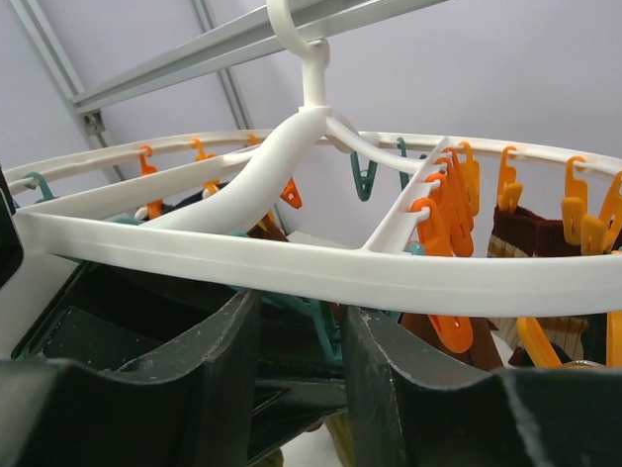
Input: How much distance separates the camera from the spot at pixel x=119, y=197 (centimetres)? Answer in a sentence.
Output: The spot at pixel x=119, y=197 appears at a camera distance of 20.9 centimetres.
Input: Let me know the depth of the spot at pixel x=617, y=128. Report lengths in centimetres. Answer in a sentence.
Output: The spot at pixel x=617, y=128 appears at a camera distance of 41.5 centimetres.
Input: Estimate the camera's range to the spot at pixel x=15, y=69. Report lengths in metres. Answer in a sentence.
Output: In this image, the depth of the spot at pixel x=15, y=69 is roughly 0.654 metres.
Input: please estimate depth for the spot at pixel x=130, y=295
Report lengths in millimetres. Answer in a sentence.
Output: The distance between the lens and the spot at pixel x=130, y=295 is 157 millimetres.
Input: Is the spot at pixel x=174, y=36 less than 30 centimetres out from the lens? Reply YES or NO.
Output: NO.
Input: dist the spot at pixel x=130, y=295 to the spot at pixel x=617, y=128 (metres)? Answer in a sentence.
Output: The real-world distance between the spot at pixel x=130, y=295 and the spot at pixel x=617, y=128 is approximately 0.500 metres.
